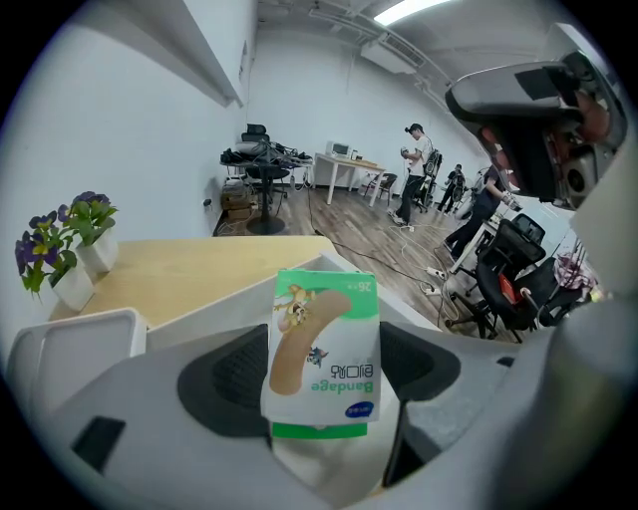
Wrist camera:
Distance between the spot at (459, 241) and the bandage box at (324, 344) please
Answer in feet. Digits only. 8.5
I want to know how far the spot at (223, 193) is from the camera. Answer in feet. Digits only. 4.9
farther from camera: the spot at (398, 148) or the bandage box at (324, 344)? spot at (398, 148)
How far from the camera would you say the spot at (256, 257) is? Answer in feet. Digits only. 0.8
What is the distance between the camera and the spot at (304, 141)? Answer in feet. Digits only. 7.8
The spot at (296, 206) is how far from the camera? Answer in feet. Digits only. 7.0
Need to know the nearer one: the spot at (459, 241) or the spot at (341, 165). spot at (459, 241)
